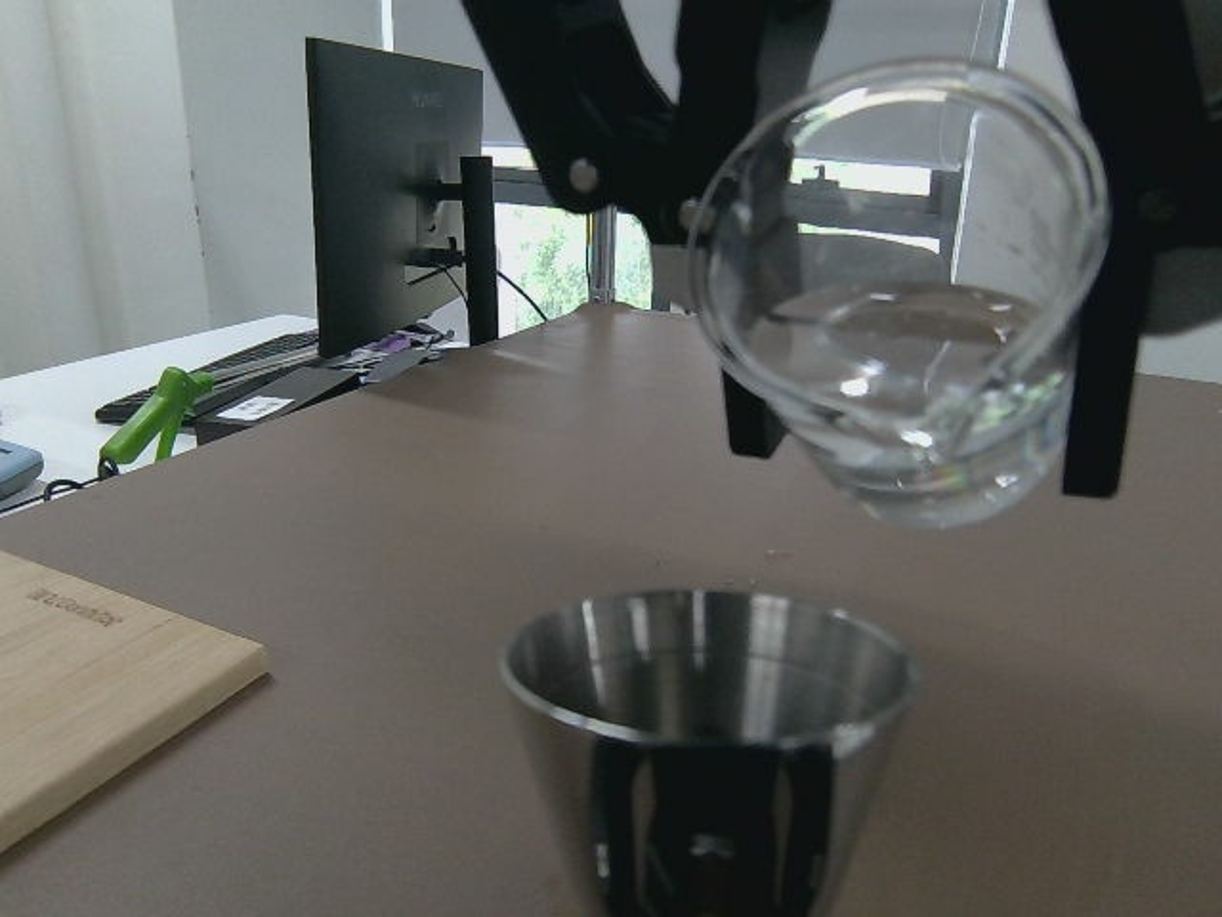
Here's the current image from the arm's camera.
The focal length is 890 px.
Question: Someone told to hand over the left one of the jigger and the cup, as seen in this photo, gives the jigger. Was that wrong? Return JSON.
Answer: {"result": "no"}

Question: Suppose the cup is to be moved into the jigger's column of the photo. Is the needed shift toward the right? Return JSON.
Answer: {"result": "no"}

